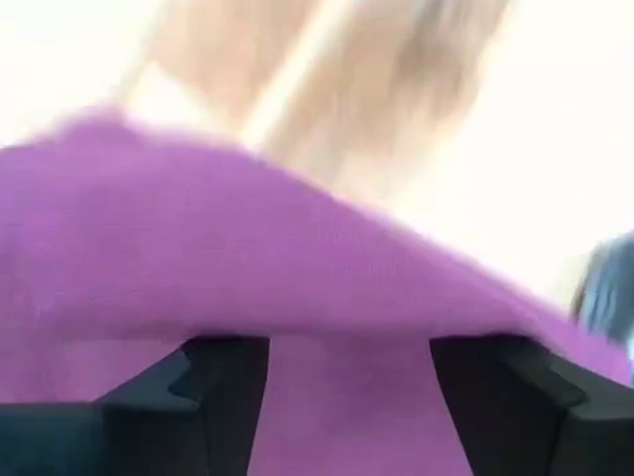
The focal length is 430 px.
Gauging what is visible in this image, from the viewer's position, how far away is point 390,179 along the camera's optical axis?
18.5cm

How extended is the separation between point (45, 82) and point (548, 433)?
7.32 inches

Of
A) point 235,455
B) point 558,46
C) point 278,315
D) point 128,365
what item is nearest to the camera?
point 235,455

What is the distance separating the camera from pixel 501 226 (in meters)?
0.197

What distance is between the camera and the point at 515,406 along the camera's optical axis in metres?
0.069

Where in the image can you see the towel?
[217,265]

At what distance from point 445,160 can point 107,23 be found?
150 millimetres

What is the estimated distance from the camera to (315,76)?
181mm

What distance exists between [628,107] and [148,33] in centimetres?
23.3

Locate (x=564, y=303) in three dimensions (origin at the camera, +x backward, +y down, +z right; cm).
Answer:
(-20.1, 3.1, 11.7)

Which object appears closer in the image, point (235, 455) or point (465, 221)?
point (235, 455)

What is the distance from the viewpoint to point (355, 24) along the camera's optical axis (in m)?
0.187

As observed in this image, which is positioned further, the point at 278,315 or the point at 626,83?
the point at 626,83

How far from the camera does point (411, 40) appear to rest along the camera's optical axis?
0.193 meters

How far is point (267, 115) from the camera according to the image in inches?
6.88

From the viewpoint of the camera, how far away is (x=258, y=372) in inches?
3.55

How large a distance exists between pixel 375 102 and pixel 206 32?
0.249 feet

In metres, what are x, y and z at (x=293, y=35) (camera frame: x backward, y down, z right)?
(-0.180, -0.086, -0.010)
